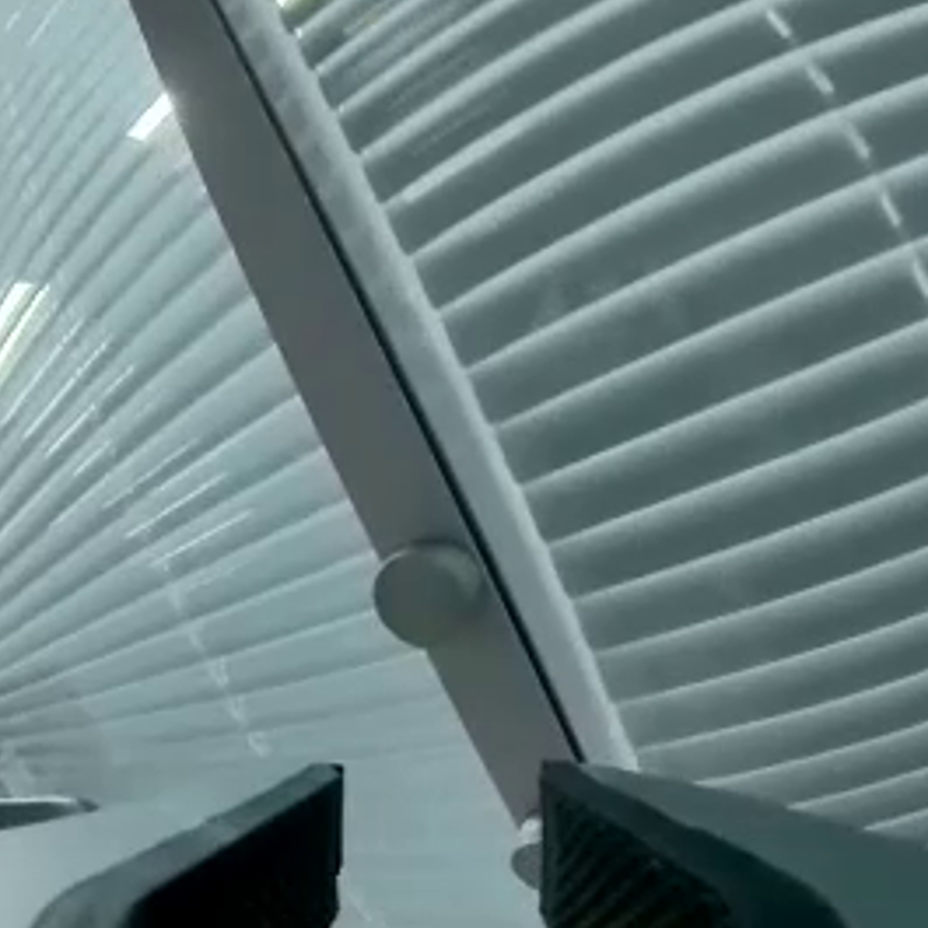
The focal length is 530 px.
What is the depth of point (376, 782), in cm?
23.7
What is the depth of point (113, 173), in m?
0.215
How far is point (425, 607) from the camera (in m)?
0.163
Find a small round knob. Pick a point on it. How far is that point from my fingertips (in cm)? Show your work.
Where the fingertips would meet: pixel (401, 754), depth ≈ 10.7 cm
Small round knob: pixel (432, 597), depth ≈ 16.2 cm
Ahead = object depth − fingertip depth = 16.2 − 10.7 = 5.5 cm
Right of the fingertips ≈ 0.6 cm
Down from the fingertips ≈ -2.5 cm
Total distance = √(ahead² + right² + down²) = √(5.5² + 0.6² + (-2.5)²) = 6.1 cm
